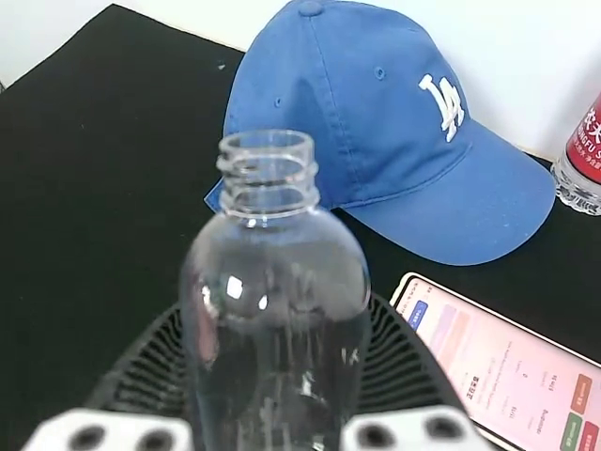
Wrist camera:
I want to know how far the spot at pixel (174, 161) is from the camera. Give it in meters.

0.353m or so.

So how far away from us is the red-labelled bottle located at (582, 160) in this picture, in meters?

Looks like 0.288m.

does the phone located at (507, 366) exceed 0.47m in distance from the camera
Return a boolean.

false

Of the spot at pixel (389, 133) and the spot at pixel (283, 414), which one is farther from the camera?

I think the spot at pixel (389, 133).

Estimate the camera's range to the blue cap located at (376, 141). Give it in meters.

Somewhere near 0.274m.

